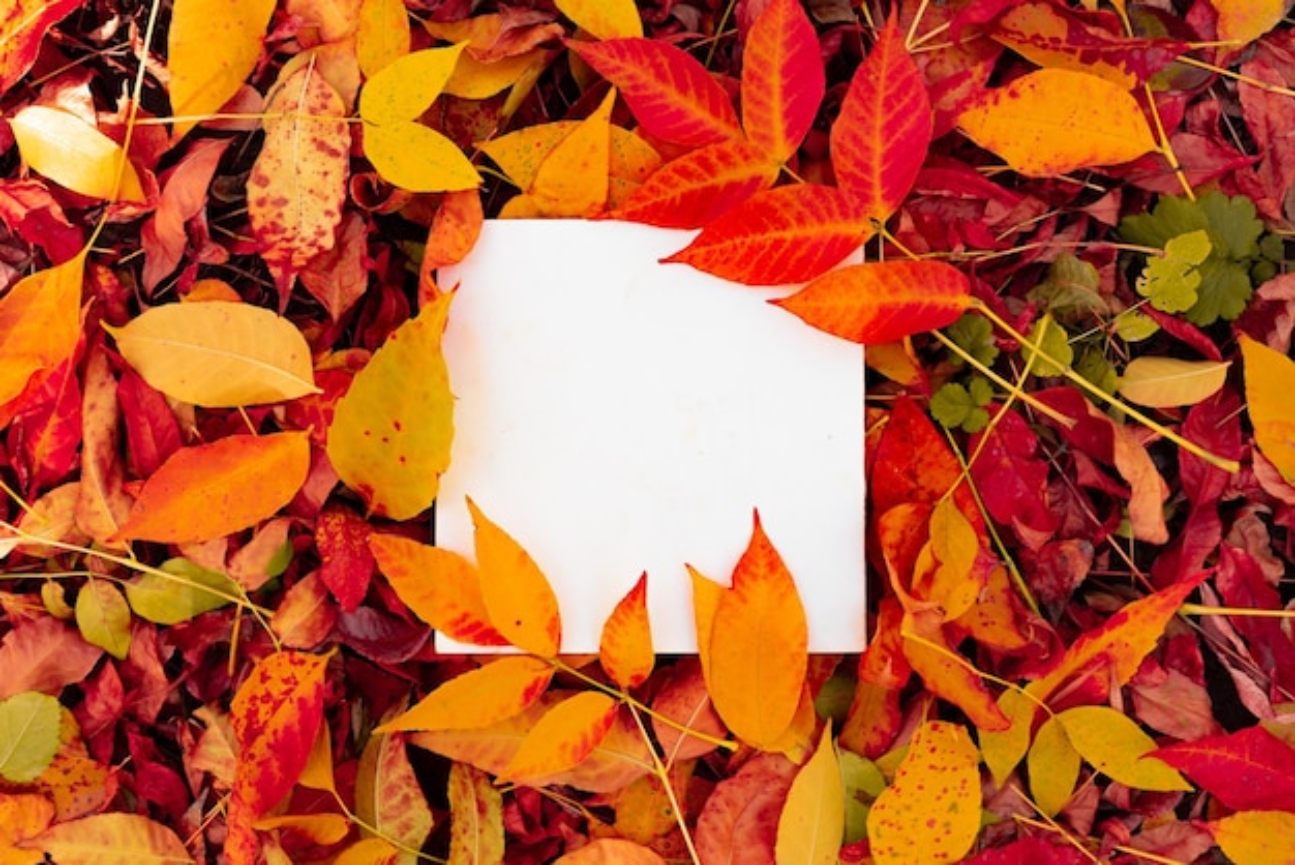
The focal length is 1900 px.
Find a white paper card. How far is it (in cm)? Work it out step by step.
Location: (650, 429)
Edge pixels: (443, 284), (861, 578)
Apparent size = sqrt((861 - 443)**2 + (578 - 284)**2) = 511 px
Actual size ~ 16.7 cm
Distance from the camera = focal length * actual size / apparent size = 1900 * 16.7 / 511 = 62.1 cm
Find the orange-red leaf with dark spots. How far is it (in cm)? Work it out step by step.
Location: (780, 236)
Edge pixels: (665, 259), (865, 216)
Apparent size = sqrt((865 - 665)**2 + (259 - 216)**2) = 205 px
Actual size ~ 6.5 cm
Distance from the camera = focal length * actual size / apparent size = 1900 * 6.5 / 205 = 60.2 cm
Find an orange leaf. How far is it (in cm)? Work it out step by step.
Location: (758, 646)
Edge pixels: (756, 746), (758, 516)
Apparent size = sqrt((758 - 756)**2 + (746 - 516)**2) = 230 px
Actual size ~ 7.3 cm
Distance from the camera = focal length * actual size / apparent size = 1900 * 7.3 / 230 = 60.3 cm
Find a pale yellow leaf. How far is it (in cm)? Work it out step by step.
Location: (218, 354)
Edge pixels: (108, 332), (311, 369)
Apparent size = sqrt((311 - 108)**2 + (369 - 332)**2) = 206 px
Actual size ~ 6.5 cm
Distance from the camera = focal length * actual size / apparent size = 1900 * 6.5 / 206 = 60.0 cm
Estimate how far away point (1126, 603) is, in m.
0.63
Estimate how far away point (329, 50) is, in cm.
61.6
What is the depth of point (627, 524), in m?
0.62
